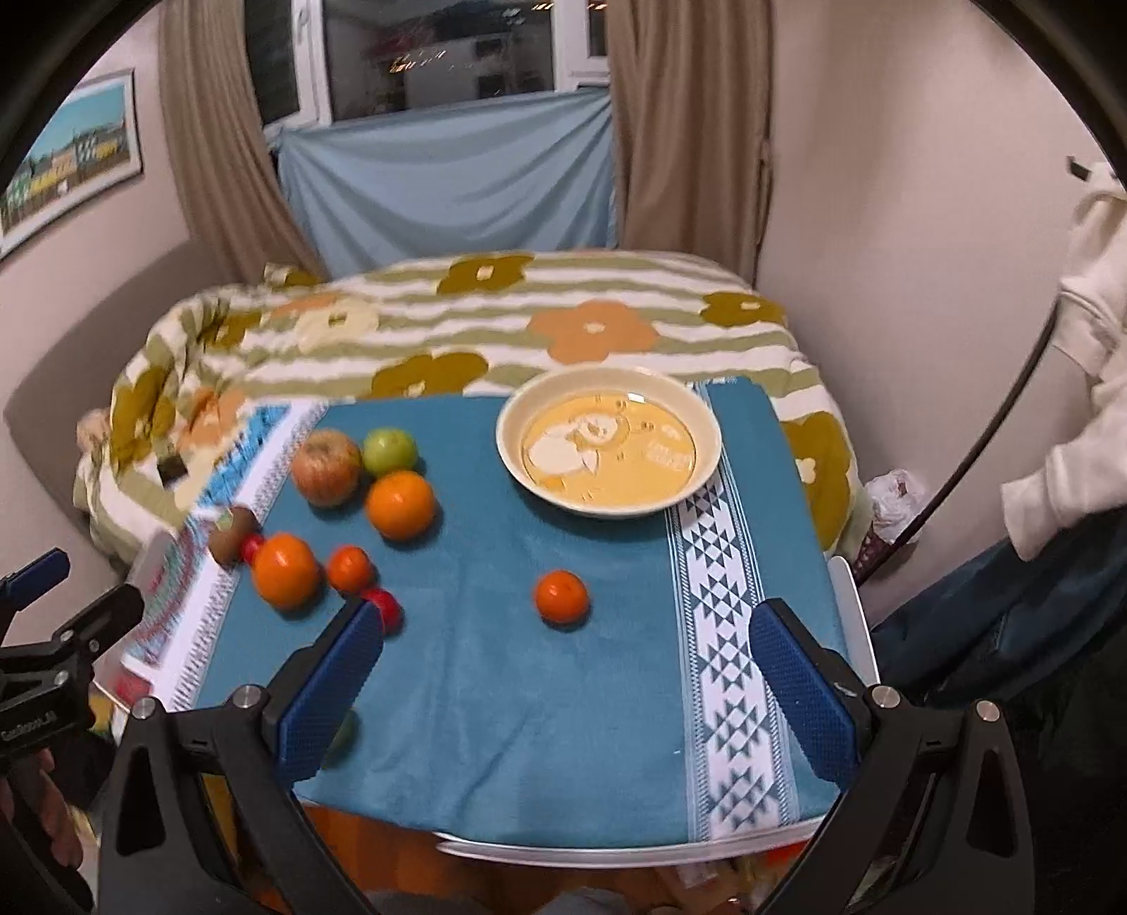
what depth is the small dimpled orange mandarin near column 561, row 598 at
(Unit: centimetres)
I'd say 28.0 centimetres.
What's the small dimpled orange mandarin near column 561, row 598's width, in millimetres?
Around 35 millimetres, I'd say.
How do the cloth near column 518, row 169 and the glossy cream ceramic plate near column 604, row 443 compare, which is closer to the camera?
I'd say the glossy cream ceramic plate.
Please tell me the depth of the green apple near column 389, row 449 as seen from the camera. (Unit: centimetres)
36.0 centimetres.
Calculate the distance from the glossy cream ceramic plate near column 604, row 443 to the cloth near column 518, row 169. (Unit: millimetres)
Roughly 1397 millimetres.
